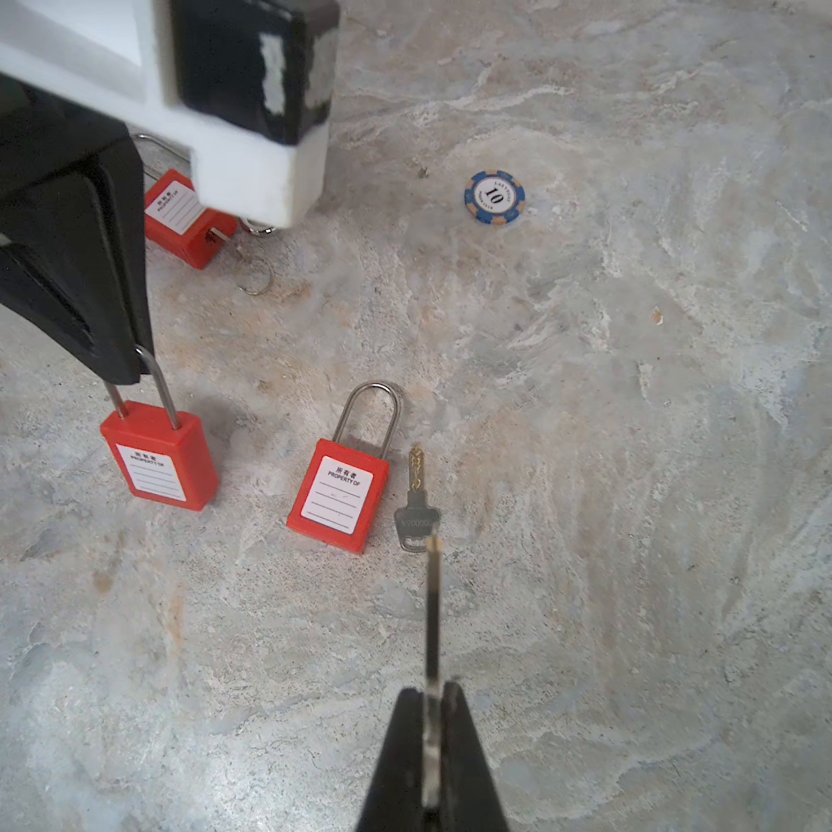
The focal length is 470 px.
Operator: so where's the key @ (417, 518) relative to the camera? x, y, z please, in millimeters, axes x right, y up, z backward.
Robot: [-1, -35, -248]
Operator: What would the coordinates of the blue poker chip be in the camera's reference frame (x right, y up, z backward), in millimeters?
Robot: [51, 156, -309]
